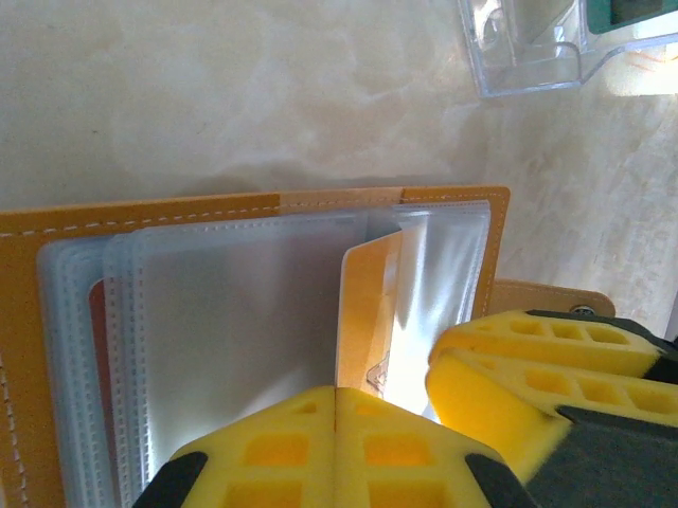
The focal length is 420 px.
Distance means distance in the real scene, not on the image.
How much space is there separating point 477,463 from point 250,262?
57 mm

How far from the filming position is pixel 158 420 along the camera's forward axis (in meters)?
0.083

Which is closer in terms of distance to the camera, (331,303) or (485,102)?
(331,303)

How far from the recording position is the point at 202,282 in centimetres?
8.4

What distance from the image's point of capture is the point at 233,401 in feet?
0.318

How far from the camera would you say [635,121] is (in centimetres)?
25.5

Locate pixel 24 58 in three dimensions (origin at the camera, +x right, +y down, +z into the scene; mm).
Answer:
(-48, -31, 65)

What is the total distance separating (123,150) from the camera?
0.077m

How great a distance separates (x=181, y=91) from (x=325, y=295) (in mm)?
59

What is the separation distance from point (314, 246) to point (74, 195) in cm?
5.1

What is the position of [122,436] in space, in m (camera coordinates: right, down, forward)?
(-0.040, 0.034, 0.078)

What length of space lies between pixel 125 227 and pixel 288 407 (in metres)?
0.045

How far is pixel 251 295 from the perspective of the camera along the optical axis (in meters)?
0.094

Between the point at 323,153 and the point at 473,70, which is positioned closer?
the point at 323,153

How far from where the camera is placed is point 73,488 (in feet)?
0.253

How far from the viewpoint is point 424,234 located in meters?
0.130

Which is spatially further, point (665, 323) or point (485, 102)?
point (665, 323)

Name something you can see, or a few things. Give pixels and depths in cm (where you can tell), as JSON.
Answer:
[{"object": "tan-yellow credit card", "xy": [369, 296], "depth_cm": 11.5}, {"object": "clear plastic case", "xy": [530, 53]}]
